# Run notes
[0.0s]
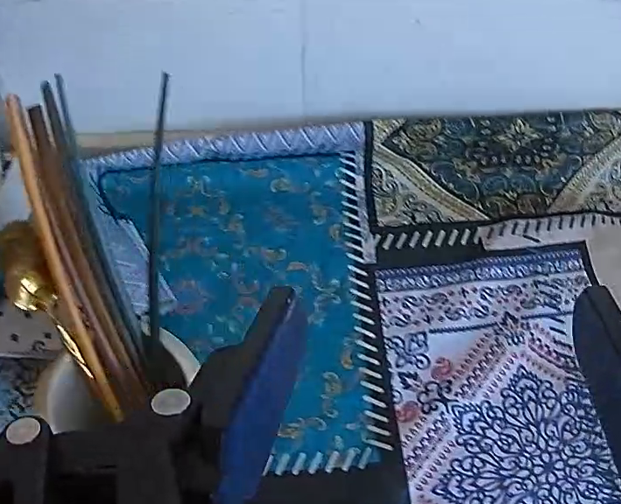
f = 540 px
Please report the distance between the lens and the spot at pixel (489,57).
35.6 cm
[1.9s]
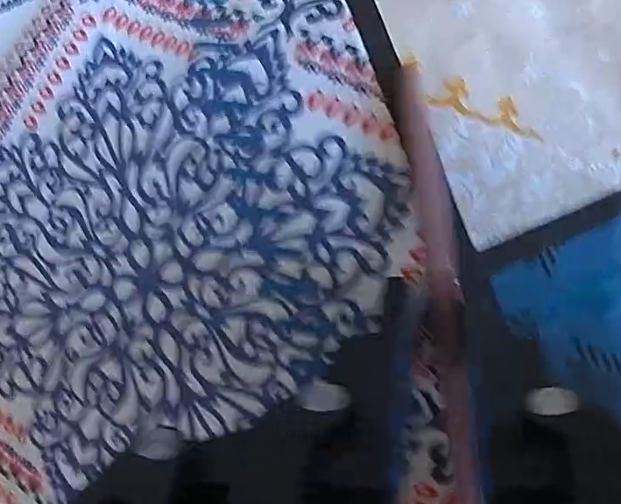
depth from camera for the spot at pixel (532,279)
12.6 cm
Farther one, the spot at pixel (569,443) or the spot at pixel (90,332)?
The spot at pixel (90,332)
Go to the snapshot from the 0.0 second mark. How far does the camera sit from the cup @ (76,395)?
26.2 cm
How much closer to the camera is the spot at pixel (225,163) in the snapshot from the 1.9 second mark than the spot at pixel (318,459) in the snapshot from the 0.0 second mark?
17.9 cm
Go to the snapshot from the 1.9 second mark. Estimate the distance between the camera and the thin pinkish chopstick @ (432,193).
13.1 cm
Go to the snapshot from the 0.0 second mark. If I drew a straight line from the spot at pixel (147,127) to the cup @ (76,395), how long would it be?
23.1 cm
